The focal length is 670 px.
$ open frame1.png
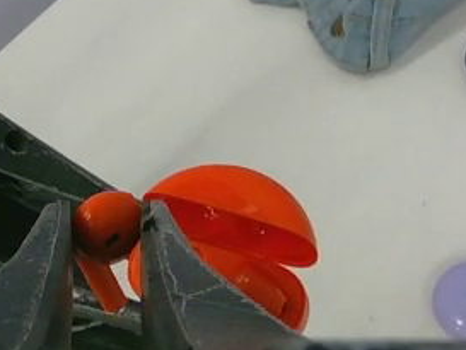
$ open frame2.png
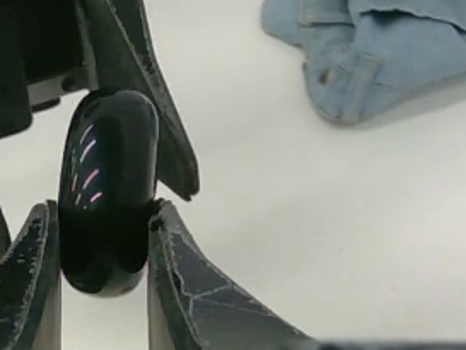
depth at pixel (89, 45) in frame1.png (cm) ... 62.5
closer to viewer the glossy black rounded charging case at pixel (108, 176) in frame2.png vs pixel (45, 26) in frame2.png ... glossy black rounded charging case at pixel (108, 176) in frame2.png
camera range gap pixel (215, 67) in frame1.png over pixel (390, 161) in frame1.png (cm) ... 9.4
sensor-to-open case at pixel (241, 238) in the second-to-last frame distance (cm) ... 17.5
